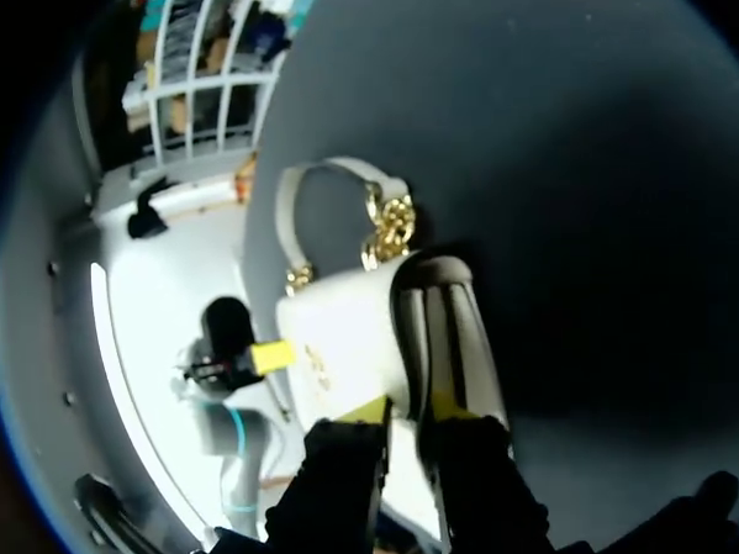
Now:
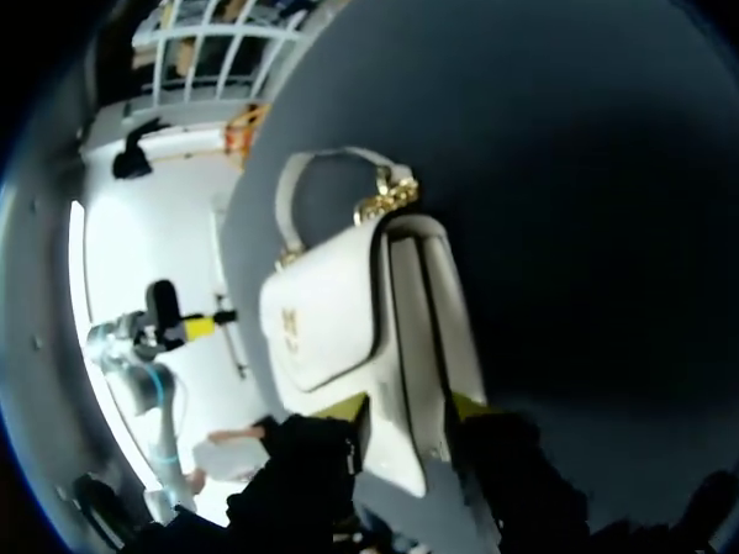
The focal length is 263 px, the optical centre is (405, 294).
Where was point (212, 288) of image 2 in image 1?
hidden
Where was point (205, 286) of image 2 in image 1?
hidden
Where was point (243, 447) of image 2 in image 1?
hidden
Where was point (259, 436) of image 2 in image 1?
hidden
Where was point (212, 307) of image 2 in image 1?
hidden
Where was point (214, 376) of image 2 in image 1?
hidden
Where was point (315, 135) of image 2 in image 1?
[312, 109]
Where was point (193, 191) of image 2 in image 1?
[212, 244]
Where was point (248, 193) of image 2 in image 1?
[257, 215]
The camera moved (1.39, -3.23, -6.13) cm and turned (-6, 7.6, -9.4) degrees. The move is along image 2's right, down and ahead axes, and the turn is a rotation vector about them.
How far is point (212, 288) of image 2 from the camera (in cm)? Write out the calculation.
Match in image 1: hidden, so can't triangulate
Depth by eye ≈ 209.4 cm
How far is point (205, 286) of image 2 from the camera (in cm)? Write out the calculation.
Match in image 1: hidden, so can't triangulate
Depth by eye ≈ 203.0 cm
